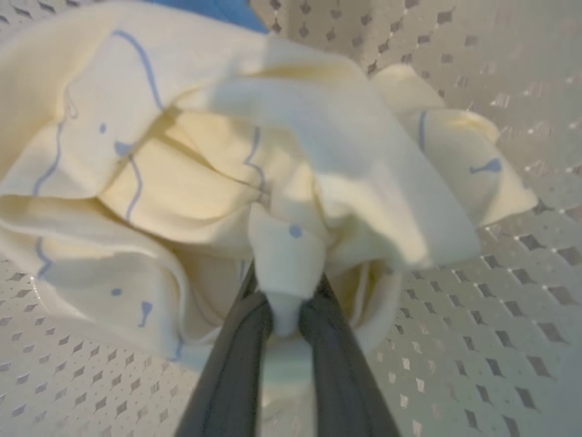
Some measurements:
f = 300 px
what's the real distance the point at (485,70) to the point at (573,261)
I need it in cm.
14.6 cm
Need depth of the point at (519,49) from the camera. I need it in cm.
16.9 cm
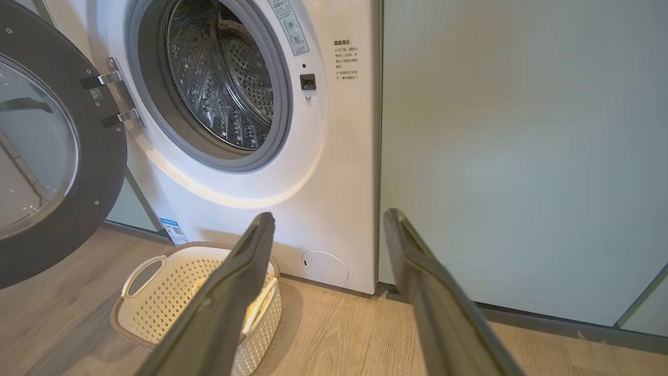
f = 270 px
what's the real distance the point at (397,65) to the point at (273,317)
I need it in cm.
48.5 cm
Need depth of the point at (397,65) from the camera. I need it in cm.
32.3 cm
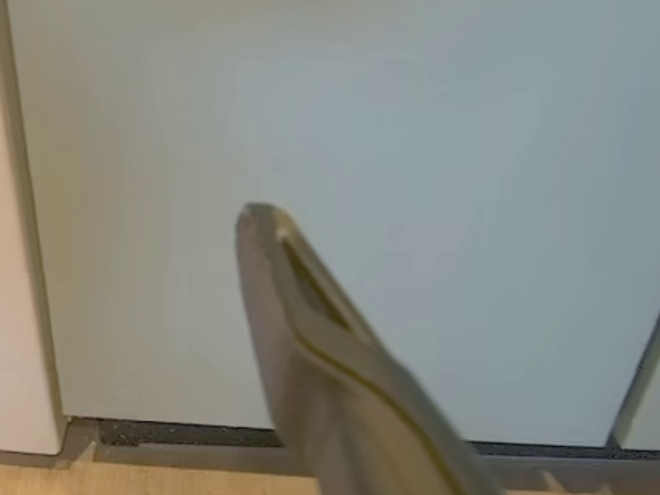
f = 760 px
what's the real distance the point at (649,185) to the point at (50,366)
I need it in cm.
42.1 cm
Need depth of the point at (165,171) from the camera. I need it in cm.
47.0 cm
